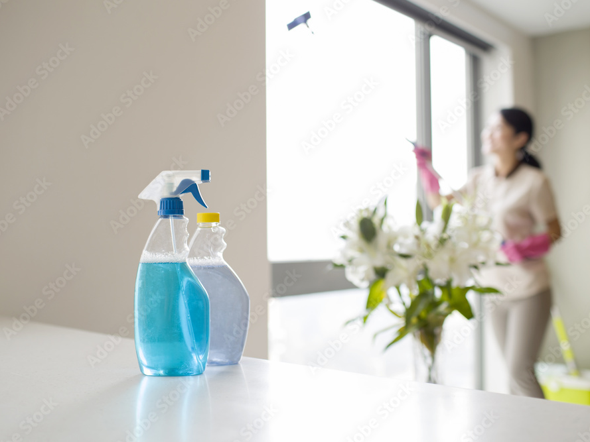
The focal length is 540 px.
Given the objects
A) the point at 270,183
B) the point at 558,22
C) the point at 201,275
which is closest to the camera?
the point at 201,275

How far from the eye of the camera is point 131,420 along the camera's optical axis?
467mm

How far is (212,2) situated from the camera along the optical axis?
1496mm

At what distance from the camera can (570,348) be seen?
131 inches

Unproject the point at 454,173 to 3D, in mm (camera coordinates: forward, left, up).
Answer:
(3121, -913, 270)

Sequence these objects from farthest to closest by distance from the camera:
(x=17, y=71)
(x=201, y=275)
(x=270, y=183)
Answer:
(x=270, y=183)
(x=17, y=71)
(x=201, y=275)

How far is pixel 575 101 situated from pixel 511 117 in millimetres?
1244

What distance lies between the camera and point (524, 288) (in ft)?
7.52

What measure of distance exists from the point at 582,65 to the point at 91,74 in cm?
314

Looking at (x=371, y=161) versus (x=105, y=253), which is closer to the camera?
(x=105, y=253)

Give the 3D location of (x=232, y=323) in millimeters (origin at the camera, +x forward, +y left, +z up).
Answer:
(706, 81, -133)

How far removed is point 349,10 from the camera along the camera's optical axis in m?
2.25

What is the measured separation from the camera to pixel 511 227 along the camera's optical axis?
2.41 metres

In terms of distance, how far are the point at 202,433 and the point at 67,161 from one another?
887mm

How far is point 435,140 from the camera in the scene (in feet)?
9.24

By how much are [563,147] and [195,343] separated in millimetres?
3411

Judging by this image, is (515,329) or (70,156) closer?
(70,156)

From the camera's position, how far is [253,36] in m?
1.61

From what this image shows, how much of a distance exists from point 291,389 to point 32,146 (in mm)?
820

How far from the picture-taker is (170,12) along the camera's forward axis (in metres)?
1.39

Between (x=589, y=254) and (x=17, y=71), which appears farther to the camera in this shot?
(x=589, y=254)

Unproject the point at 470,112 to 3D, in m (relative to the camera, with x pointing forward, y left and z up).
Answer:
(3.27, -1.05, 0.65)

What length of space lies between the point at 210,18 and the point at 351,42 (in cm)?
95
